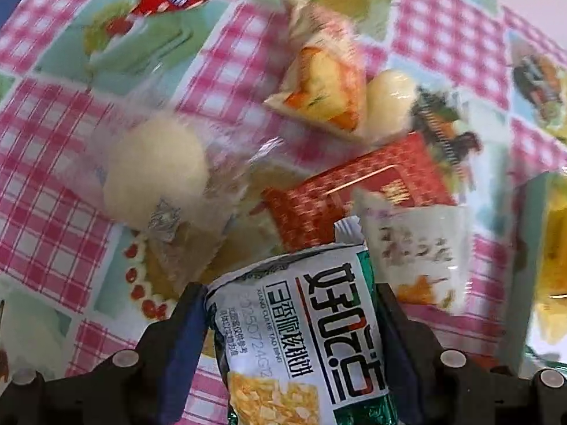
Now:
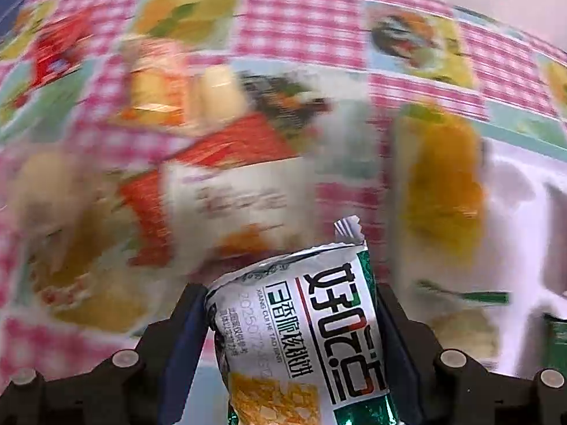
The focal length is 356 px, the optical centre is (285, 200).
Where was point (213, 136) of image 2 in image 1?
[376, 152]
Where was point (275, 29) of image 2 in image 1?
[431, 35]
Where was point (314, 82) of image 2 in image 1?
[466, 111]
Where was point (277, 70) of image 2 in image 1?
[433, 86]
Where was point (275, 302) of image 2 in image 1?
moved
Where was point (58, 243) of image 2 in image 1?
[190, 257]
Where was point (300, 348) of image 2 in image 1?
moved
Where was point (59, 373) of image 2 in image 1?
hidden
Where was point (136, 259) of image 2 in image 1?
hidden
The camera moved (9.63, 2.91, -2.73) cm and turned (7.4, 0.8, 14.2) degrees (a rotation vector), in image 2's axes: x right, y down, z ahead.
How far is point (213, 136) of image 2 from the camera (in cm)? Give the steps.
In image 1: (376, 152)
Lens distortion: small
Without the rotation = (376, 152) rotated by (-7.4, -0.8, -14.2) degrees = (361, 178)
Shift in x = 361 - 213 = 148 px
Pixels from centre = 361 - 285 = 76 px
Depth = (focal length * move right - pixels from centre * move ahead) / shift = (356 * 9.63 - 76 * (-2.73)) / 148 = (3428.28 - (-207.48)) / 148 = 3635.76 / 148 = 24.6 cm
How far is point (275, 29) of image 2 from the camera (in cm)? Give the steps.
In image 1: (431, 35)
Lens distortion: too large to triangulate
Estimated depth: about 31.0 cm
